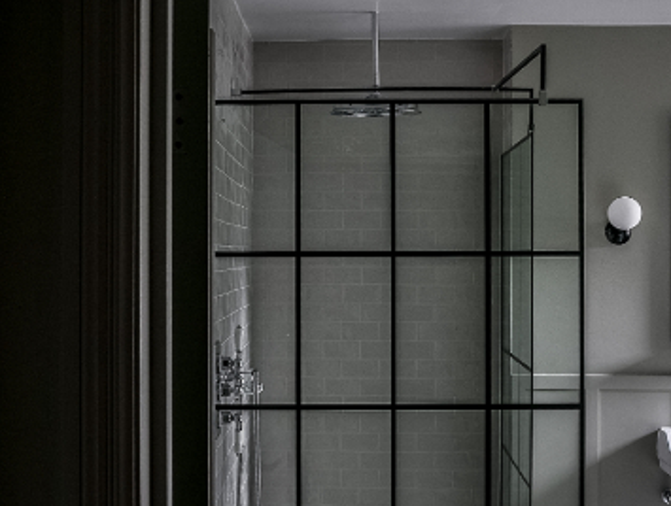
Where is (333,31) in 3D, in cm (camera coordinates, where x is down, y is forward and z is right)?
(-84, 338, 0)

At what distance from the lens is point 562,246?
2.50m

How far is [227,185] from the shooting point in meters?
2.27

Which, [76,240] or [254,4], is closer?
[76,240]

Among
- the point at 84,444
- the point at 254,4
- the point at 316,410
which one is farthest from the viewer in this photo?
the point at 254,4

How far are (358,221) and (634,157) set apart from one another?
1406 millimetres

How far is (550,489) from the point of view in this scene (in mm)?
2386

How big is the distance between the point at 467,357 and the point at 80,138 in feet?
4.82

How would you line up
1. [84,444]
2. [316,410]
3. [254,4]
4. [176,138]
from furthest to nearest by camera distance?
1. [254,4]
2. [316,410]
3. [176,138]
4. [84,444]

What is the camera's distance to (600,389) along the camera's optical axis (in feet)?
10.5

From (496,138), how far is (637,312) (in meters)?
1.23

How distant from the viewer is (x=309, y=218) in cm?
229

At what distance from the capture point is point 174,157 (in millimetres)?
1207

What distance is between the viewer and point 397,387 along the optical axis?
90.0 inches

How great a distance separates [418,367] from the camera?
2.29 metres

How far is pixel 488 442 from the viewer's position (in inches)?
89.5

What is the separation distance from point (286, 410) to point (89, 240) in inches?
52.1

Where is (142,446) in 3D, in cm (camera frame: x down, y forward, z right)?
(23, 105, -22)

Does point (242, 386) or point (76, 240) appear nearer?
point (76, 240)

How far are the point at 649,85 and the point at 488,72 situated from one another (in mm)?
627

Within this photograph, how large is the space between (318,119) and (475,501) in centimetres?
108

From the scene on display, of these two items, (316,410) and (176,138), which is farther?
(316,410)

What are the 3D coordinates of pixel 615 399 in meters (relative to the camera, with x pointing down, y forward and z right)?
(0.55, 3.20, 1.04)
